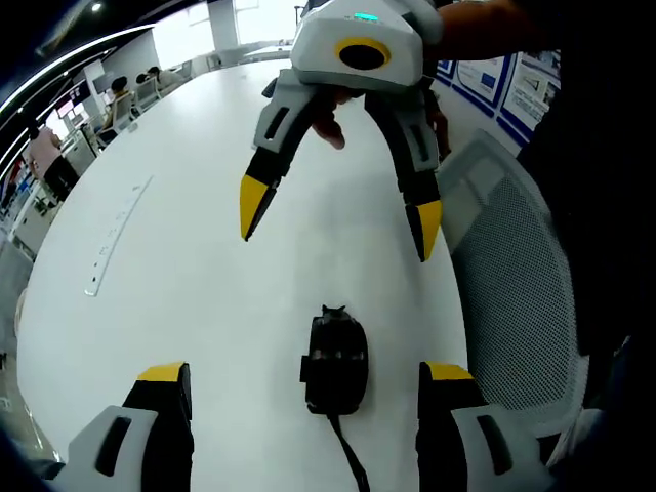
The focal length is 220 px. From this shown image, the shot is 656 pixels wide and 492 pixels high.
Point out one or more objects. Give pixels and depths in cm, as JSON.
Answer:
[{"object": "tape measure", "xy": [336, 364], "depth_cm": 13.4}]

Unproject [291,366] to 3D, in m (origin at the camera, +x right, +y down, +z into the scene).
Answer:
(-0.025, 0.111, 0.207)

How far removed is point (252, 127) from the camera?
44.8cm

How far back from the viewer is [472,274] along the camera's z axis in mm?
263

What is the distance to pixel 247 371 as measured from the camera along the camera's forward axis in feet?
0.664

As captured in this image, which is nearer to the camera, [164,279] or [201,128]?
[164,279]

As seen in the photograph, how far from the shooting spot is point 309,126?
0.135 meters

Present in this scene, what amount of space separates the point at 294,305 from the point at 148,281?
22.2cm

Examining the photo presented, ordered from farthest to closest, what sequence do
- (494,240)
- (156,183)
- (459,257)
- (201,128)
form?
(201,128) > (156,183) > (459,257) > (494,240)

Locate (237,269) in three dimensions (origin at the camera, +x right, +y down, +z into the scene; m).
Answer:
(-0.098, 0.012, 0.261)

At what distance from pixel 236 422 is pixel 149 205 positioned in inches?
15.65

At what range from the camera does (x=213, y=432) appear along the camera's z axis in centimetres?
16.3

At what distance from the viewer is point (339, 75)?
89 millimetres

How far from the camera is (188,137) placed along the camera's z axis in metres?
0.448

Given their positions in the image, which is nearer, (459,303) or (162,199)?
(459,303)

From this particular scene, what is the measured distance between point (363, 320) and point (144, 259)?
1.091 feet

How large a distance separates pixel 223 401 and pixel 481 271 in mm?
368

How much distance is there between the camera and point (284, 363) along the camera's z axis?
209mm
